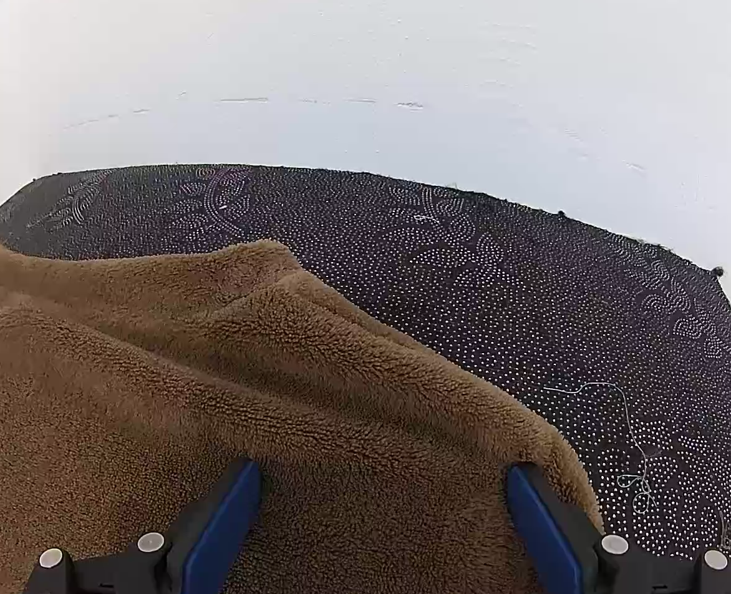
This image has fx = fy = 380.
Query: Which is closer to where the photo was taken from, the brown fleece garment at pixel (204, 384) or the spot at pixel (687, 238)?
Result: brown fleece garment at pixel (204, 384)
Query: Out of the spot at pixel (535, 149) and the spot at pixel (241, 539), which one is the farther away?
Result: spot at pixel (535, 149)
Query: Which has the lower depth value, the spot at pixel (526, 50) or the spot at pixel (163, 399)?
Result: spot at pixel (163, 399)
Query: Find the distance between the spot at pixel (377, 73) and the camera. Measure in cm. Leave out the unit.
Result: 24.9
